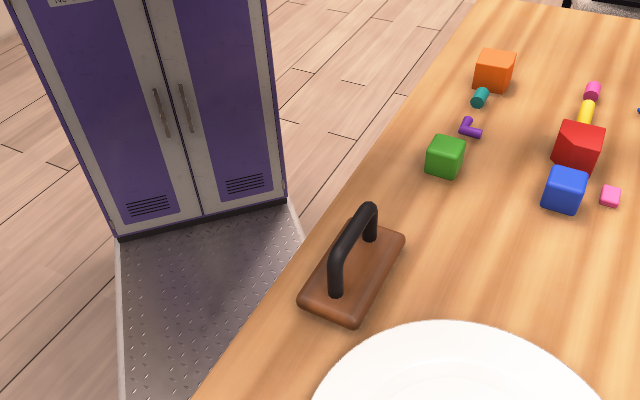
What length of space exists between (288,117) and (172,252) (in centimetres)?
93.9

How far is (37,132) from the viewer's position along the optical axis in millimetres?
2184

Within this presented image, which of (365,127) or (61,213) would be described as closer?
(61,213)

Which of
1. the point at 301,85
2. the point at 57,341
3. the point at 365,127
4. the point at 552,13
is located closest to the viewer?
the point at 552,13

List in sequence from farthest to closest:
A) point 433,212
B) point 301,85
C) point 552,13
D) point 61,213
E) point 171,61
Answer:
point 301,85 → point 61,213 → point 171,61 → point 552,13 → point 433,212

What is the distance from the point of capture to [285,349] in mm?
491

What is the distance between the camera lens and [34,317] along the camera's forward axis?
1.524 meters

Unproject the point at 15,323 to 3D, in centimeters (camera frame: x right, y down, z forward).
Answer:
(-87.6, 35.5, 151.2)

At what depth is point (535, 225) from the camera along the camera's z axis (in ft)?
1.932

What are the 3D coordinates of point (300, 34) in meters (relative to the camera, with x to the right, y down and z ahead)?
(-0.100, -0.853, 2.708)

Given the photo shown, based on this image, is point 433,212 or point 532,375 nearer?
point 532,375

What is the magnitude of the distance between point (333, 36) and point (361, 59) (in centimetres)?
27.4

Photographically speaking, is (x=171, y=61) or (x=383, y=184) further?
(x=171, y=61)

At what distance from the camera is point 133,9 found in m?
1.048

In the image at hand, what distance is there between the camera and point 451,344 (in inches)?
18.50

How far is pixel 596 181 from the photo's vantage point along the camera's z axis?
63.6cm

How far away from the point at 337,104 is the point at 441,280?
5.802ft

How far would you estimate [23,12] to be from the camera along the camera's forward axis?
0.993m

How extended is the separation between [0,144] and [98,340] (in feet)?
3.740

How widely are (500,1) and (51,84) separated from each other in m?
0.921

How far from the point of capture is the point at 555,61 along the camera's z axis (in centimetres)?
83.7

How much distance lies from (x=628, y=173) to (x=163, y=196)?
3.543 feet

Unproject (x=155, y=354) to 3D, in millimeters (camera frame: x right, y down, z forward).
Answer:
(-378, 355, 1209)
